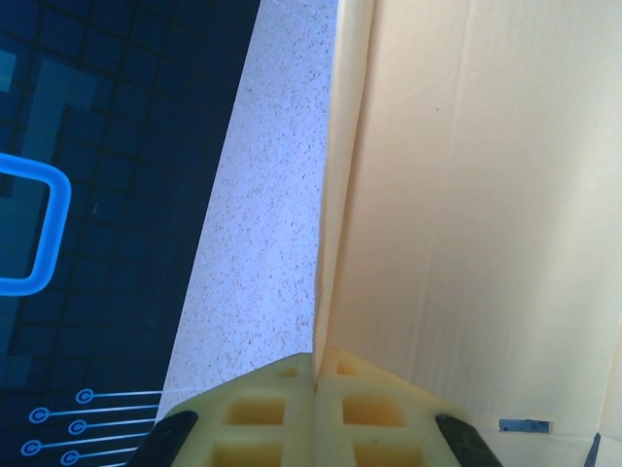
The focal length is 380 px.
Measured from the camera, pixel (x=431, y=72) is 105 millimeters away.
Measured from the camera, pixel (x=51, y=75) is 351 millimeters away.
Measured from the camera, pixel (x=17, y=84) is 340 millimeters away.
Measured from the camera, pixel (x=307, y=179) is 305 millimeters away.
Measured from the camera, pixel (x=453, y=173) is 107 millimeters away.
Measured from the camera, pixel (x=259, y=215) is 358 millimeters away.
